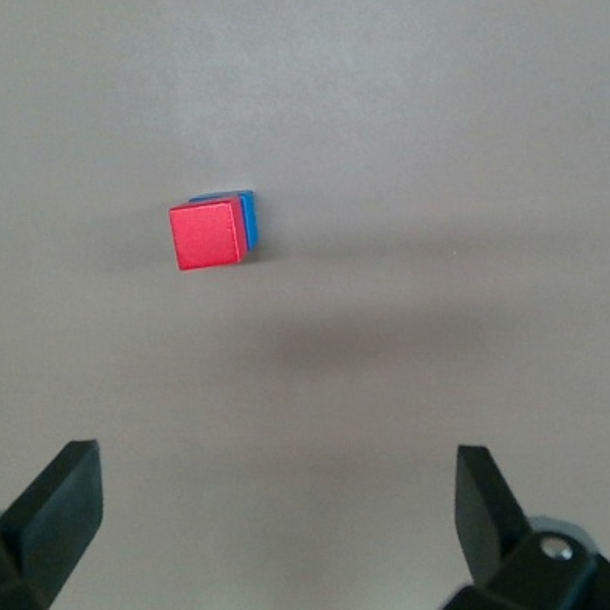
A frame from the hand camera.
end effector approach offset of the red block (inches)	12.0
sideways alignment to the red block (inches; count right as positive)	-2.9
